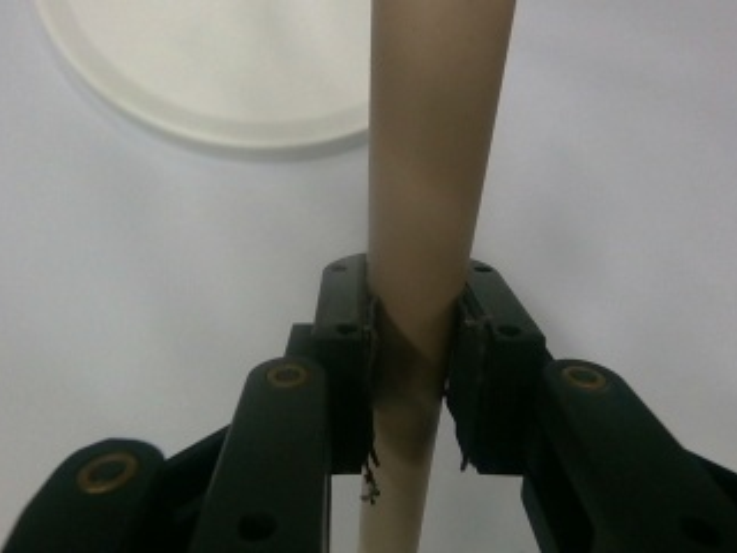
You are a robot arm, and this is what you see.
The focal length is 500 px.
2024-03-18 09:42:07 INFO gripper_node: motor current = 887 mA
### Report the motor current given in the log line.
The logged motor current is 887 mA.

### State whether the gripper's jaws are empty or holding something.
The jaws are holding a long beige rod.

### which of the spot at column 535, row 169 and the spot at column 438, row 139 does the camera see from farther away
The spot at column 535, row 169 is farther.

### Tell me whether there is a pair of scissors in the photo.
No, there are no scissors in view.

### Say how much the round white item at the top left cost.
I can't tell its price from the photo.

